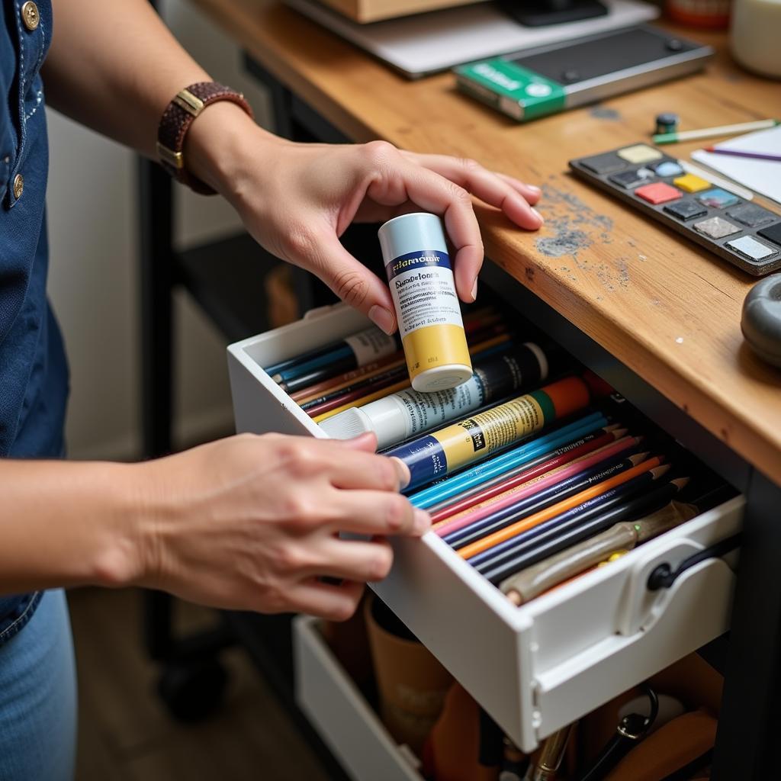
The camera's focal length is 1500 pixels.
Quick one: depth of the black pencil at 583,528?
Estimated at 76.6 cm.
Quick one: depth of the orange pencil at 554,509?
Estimated at 78.2 cm.
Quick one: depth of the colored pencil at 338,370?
Estimated at 89.4 cm.
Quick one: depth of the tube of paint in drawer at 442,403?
Estimated at 84.0 cm.
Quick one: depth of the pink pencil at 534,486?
Estimated at 79.9 cm.
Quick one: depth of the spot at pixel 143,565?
Estimated at 71.2 cm.
